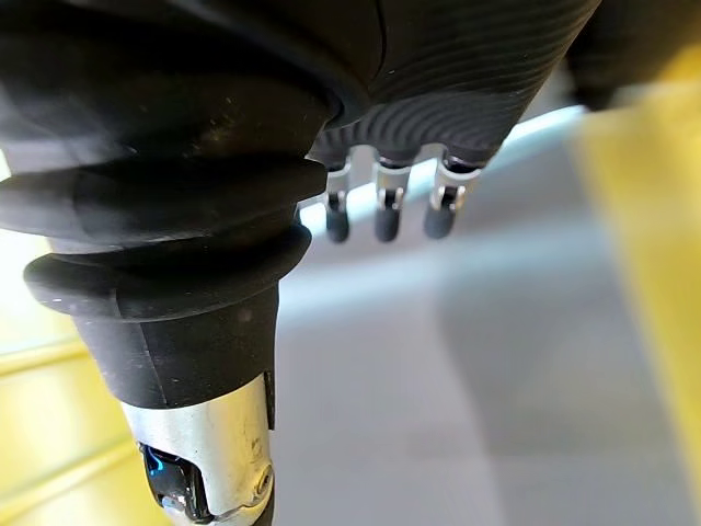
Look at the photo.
How much is the distance from point (210, 343) to point (263, 285), in centimeters? Digits only.
1.5
What is the depth value of point (341, 110), in centimeters? Digits only.
6.6
Tell me the distance from the viewpoint to point (263, 285). Give it in centimeters. Digits only.
6.7
How far does the camera sit from point (451, 94), in centimeters? Digits only.
8.2
Point (104, 326) is how far from the camera, in centimeters? Digits only.
5.8
